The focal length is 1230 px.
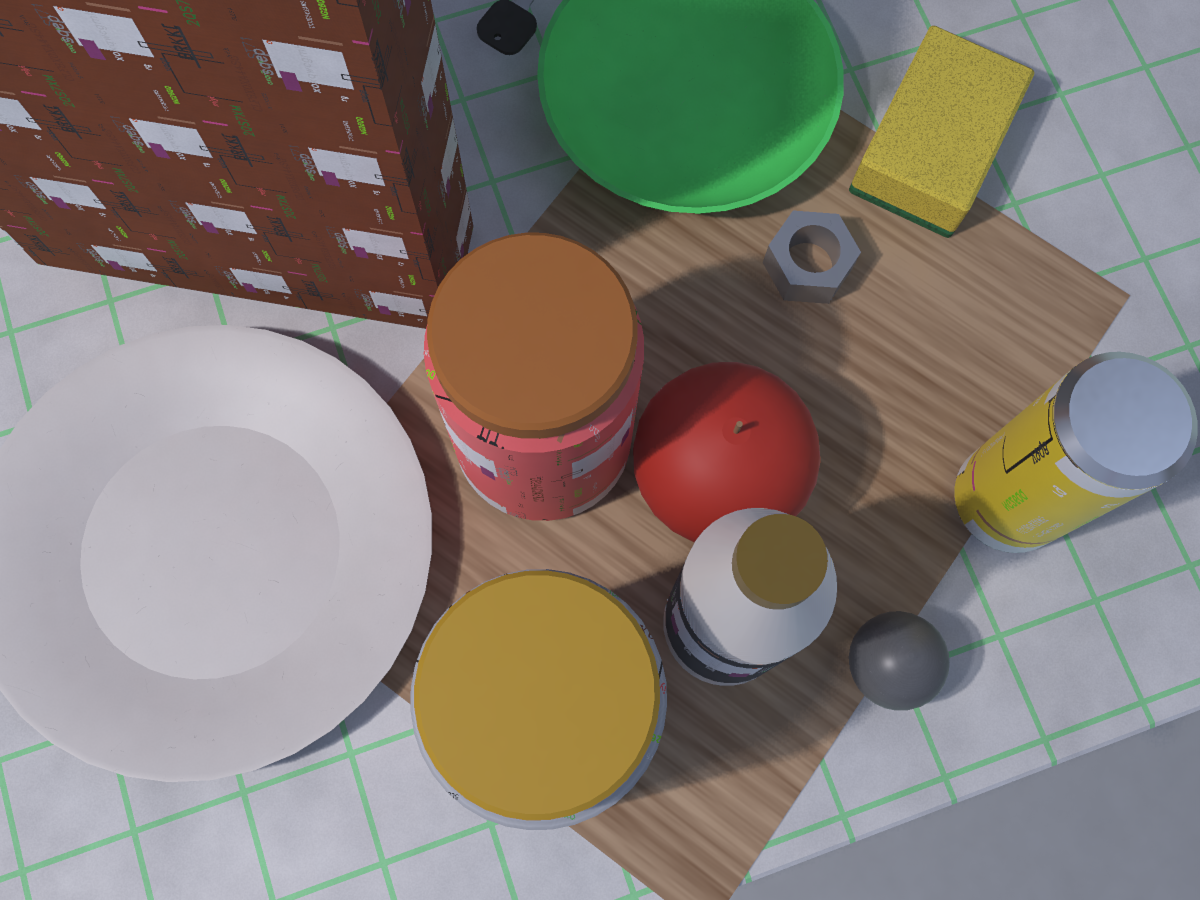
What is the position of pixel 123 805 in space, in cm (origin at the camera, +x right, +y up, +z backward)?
(-20.8, -15.5, -53.8)

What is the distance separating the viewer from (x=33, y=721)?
52.5 centimetres

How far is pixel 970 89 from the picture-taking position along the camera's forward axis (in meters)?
0.600

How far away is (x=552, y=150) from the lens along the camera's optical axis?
2.050 feet

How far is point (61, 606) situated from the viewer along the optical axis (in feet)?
1.808

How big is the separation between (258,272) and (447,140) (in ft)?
0.383

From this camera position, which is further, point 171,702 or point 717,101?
point 717,101

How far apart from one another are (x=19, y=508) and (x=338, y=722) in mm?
177

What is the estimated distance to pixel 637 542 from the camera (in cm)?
57.1

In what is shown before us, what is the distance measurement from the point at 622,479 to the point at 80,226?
26.7 cm

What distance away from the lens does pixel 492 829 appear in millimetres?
537

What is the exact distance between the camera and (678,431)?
1.682 ft

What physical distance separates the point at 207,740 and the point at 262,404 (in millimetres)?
154

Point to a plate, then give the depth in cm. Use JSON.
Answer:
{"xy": [205, 552], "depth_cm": 56.2}

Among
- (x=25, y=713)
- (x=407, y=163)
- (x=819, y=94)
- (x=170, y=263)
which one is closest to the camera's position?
(x=407, y=163)

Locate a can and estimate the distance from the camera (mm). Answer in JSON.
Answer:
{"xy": [1077, 452], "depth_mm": 448}

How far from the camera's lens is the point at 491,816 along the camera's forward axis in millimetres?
410

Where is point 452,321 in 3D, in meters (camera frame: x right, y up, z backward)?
(-0.053, 0.046, -0.443)

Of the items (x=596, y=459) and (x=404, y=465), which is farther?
(x=404, y=465)
